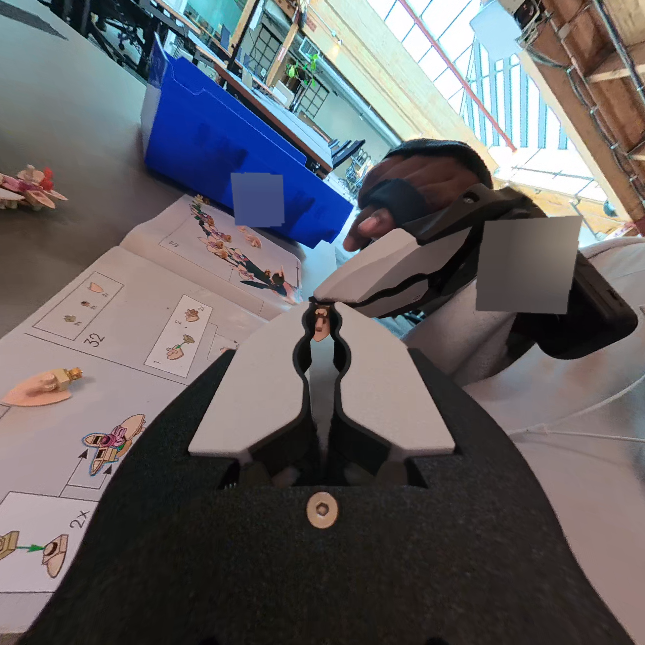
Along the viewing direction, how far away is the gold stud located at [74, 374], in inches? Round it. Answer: 5 inches from the camera.
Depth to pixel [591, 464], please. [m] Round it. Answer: Estimated at 0.19 metres.
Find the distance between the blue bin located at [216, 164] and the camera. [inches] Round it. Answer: Its depth is about 13 inches.
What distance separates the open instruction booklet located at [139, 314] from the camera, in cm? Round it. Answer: Roughly 18 centimetres.
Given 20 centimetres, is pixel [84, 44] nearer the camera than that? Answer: no
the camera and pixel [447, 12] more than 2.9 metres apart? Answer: yes
